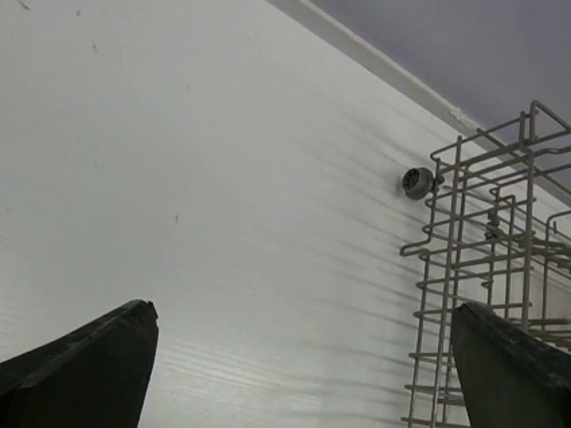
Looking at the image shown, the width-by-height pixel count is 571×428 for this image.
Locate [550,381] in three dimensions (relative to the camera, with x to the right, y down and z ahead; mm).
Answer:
(44, 28, 82)

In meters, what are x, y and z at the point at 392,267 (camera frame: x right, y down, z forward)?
(0.111, 0.055, 0.532)

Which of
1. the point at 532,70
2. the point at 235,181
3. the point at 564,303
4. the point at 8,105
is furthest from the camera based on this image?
the point at 564,303

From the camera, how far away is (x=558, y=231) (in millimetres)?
675

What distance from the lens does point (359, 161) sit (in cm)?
54.2

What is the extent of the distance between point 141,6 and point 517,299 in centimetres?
52.3

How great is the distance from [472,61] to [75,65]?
0.41 meters

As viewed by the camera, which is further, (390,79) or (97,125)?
(390,79)

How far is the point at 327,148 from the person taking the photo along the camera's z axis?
52.2 centimetres

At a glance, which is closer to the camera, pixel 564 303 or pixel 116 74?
pixel 116 74

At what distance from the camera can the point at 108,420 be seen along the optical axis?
11.6 cm

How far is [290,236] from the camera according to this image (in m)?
0.47

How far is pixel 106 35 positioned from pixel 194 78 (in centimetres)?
7.3

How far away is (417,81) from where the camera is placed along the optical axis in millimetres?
621

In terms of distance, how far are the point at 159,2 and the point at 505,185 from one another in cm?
44.1

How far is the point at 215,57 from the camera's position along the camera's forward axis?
478 millimetres

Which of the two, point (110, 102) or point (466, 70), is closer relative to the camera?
point (110, 102)

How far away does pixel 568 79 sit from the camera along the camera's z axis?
57.4 centimetres

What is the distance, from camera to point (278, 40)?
0.52m

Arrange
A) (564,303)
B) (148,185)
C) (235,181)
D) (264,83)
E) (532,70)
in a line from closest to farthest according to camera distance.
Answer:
(148,185) < (235,181) < (264,83) < (532,70) < (564,303)

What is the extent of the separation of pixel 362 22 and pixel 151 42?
0.24m

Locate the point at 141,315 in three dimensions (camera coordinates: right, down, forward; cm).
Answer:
(-3.7, 2.7, 13.8)

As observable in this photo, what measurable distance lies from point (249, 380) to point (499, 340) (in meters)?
0.34
